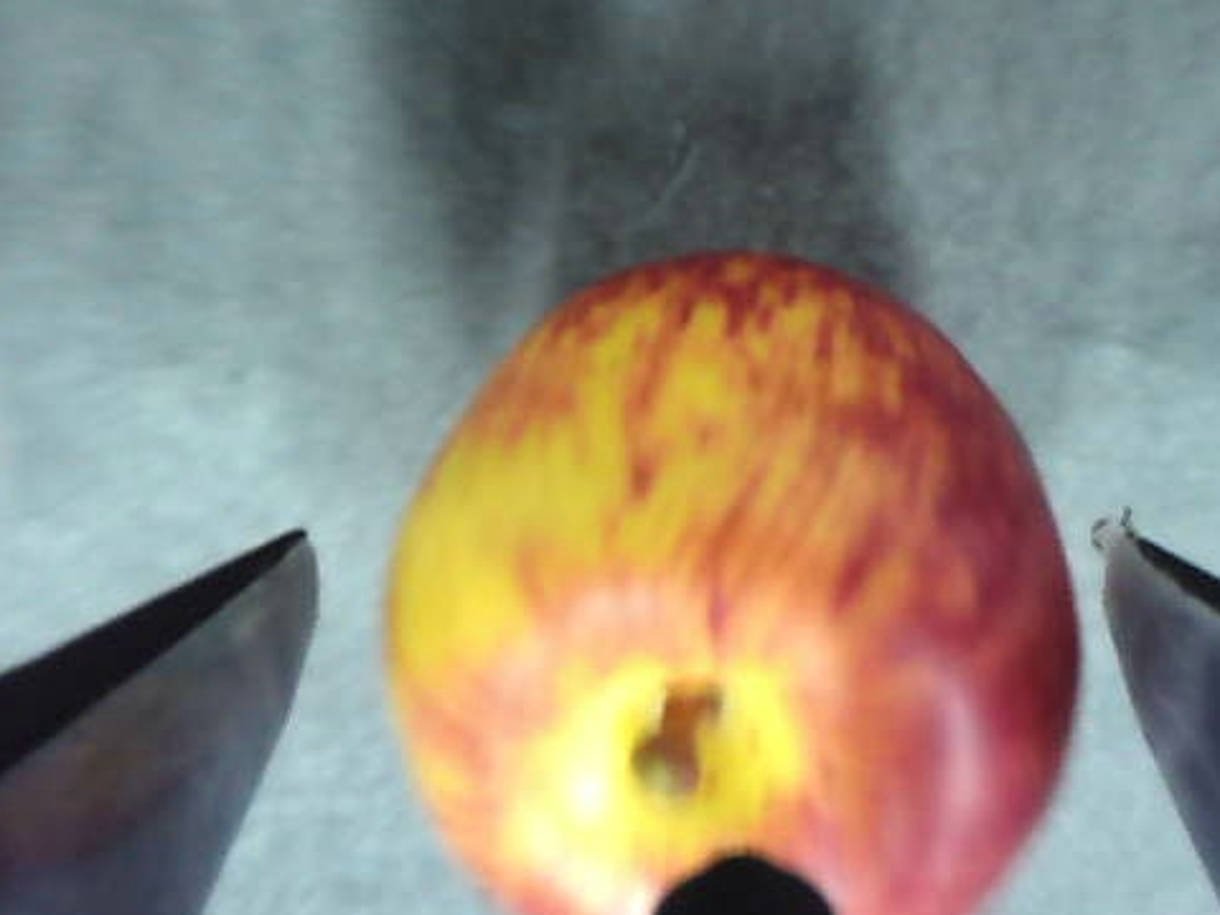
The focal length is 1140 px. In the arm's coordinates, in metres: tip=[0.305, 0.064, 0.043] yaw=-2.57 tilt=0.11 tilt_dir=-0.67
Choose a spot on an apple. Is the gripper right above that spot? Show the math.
Apple: at (733, 585)
Going straight down, the gripper lands at: (725, 560)
Error right in the image ≈ 0.001 m
Error up in the image ≈ 0.017 m (measured in the arm's xy plane; from this camera angle, the point appears below the landing spot)
Image right, in the arm's axes = (cos(yaw), sin(yaw)) = (cos(-2.57), sin(-2.57)) = (-0.841, -0.541)
Image up, in the arm's axes = (-sin(yaw), cos(yaw)) = (0.541, -0.841)
Move = error right × image right + error up × image up = 0.001 × (-0.841, -0.541) + 0.017 × (0.541, -0.841) = (0.008, -0.015) m
New position = tip + move = (0.305, 0.064) + (0.008, -0.015) = (0.313, 0.049) m
Distance to move = √(0.008² + (-0.015)²) = 0.017 m
Lined up (within 0.02 m)? 0.017 < 0.02, so yes
